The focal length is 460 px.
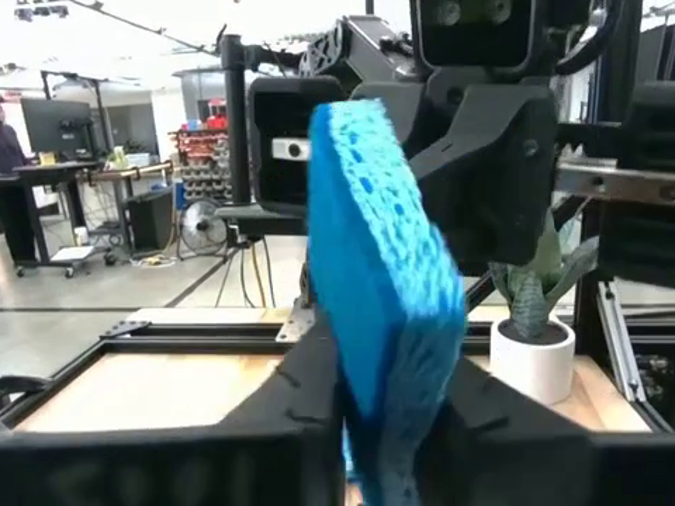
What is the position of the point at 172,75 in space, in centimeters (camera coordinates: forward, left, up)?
(454.2, 166.3, 178.8)

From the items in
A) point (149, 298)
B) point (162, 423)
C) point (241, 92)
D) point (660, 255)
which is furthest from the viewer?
point (149, 298)

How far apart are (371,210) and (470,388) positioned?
31mm

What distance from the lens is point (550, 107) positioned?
0.519 ft

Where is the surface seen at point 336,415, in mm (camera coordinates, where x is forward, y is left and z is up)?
(67, 0, -24)

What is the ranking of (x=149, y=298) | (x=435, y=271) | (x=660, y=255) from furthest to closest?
(x=149, y=298) > (x=660, y=255) > (x=435, y=271)

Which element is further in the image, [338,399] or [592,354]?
[592,354]

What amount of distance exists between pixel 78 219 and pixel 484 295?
4.061 m

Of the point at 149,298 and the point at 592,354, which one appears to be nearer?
the point at 592,354

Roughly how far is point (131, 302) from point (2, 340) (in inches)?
27.88

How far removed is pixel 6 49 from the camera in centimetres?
429.9

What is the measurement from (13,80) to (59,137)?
1.270 metres

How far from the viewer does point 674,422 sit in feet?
1.999

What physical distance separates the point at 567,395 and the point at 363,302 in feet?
1.814

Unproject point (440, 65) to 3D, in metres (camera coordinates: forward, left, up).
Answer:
(0.190, -0.043, 0.078)

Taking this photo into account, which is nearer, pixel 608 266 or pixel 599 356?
pixel 608 266

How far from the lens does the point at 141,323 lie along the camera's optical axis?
0.779 m

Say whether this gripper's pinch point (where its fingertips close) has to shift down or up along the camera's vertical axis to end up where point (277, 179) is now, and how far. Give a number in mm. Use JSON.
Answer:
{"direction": "up", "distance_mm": 55}

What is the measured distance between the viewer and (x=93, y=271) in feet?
11.739

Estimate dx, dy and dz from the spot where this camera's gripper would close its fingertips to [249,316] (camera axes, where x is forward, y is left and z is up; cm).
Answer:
(67.5, 16.1, -9.1)

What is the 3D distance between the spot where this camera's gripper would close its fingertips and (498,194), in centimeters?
8.1

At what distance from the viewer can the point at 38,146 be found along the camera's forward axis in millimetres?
3597

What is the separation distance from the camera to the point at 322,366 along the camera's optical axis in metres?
0.078

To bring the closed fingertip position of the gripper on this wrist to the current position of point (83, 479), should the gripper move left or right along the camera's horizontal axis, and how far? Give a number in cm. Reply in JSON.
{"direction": "left", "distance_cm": 2.9}

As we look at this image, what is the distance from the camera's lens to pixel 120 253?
12.722 ft

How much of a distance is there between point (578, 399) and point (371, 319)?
558 mm

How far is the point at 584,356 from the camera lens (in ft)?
1.986
